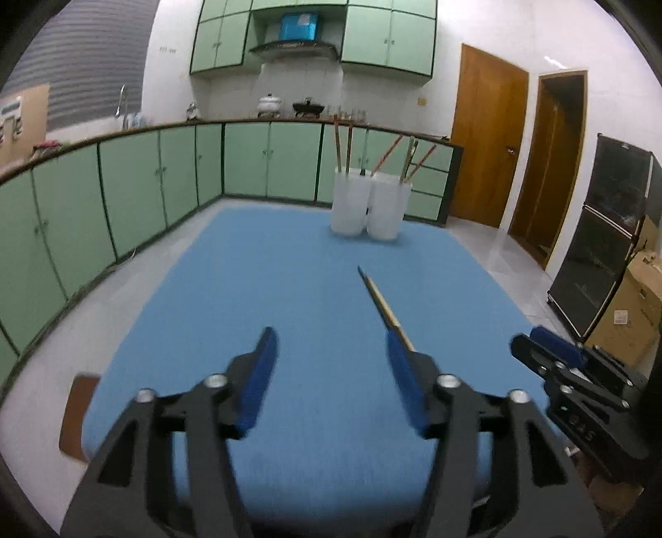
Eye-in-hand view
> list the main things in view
gripper fingers, blue surface, thin stick, white holders with sticks, green cabinets, wooden doors, cardboard box, black rack, pots
> Along the viewing direction, how far away is the blue-covered table located at (257, 269)? Give it in centimetres. Tell me briefly.
36.5 cm or so.
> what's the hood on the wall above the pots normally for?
venting cooking smoke and steam
> which is nearer, the spot at pixel (523, 350) or the spot at pixel (345, 135)
Tell me briefly.
The spot at pixel (523, 350), by the look of it.
> How far is the spot at pixel (523, 130) located from the blue-covered table located at (257, 269)? Give it in centimetres. Tell me briefly.
The distance is about 312.7 cm.
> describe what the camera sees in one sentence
A robot gripper is over a blue work surface in a kitchen with green cabinets, with a brush-like stick lying on the surface and white holders of sticks at the far end.
